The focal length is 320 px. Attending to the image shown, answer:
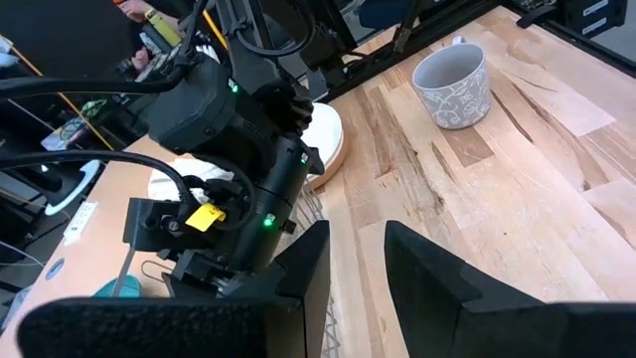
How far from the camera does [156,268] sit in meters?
0.720

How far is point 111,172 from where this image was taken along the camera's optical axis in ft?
4.577

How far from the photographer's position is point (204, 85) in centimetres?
21.5

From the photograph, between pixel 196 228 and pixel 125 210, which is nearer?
pixel 196 228

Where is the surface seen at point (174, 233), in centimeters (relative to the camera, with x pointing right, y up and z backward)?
(-9.7, -3.4, -21.2)

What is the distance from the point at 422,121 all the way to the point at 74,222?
1362mm

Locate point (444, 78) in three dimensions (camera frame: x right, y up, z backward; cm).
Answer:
(20.6, 17.3, -53.2)

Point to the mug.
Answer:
[452,84]

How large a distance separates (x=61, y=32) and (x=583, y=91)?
2.781 meters

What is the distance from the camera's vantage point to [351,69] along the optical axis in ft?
2.515

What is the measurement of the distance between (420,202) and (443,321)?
0.416m

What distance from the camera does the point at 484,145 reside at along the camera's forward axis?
1.526 feet

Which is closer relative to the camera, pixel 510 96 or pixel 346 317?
pixel 346 317

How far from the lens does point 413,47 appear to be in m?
0.724

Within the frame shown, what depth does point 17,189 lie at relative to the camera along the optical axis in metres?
3.211

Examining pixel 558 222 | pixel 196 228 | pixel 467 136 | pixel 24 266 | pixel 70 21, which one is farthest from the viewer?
pixel 24 266

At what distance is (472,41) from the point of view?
63.8 centimetres

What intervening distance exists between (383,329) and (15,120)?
12.320 ft
